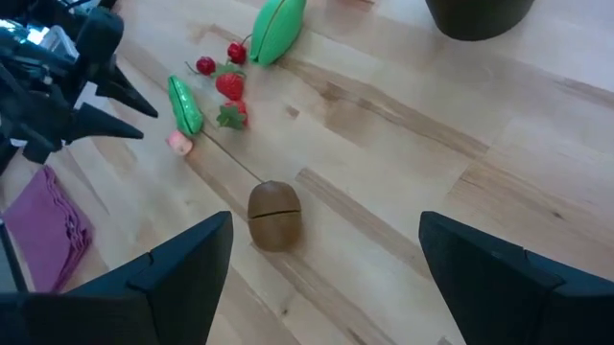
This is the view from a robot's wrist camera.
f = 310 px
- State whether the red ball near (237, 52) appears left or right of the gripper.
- Left!
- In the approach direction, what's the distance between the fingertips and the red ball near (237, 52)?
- About 317 millimeters, forward only.
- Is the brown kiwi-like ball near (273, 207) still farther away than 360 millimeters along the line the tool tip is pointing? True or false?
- False.
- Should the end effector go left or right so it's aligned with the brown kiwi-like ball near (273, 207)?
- Easy: left.
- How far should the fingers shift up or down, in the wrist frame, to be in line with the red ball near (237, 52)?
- A correction of 58 millimeters up.
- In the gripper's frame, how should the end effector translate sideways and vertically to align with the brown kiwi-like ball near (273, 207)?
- Shift 39 millimeters left and 71 millimeters down.
